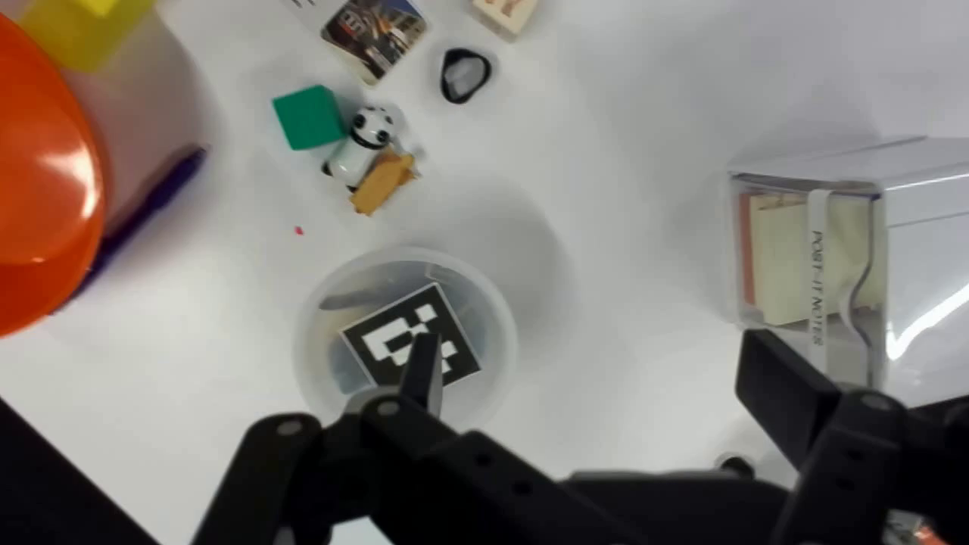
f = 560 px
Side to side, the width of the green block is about 3.4 cm.
